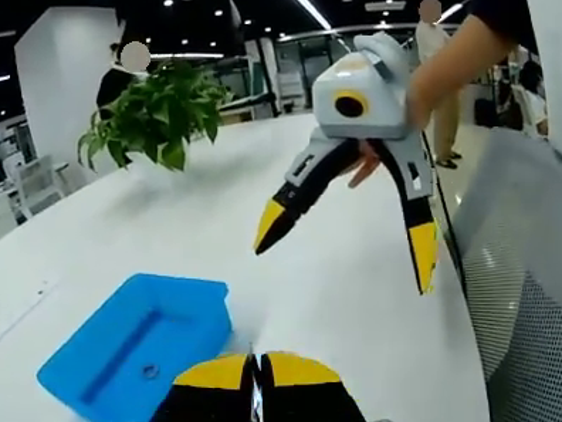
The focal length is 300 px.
Q1. what is distance of point (315, 280) to the camera
Reply in plain English.
A1. Point (315, 280) sits about 33.1 centimeters away.

Q2. quick q: point (192, 54) farther from cam than the container located at (112, 365)? Reply YES or NO.
A2. YES.

Q3. Say which is nearer to the lens: point (41, 17) or point (119, 318). Reply in plain English.
A3. Point (119, 318) is in front.

Q4. Point (490, 205) — depth? Reply in plain English.
A4. Around 30.4 centimeters.

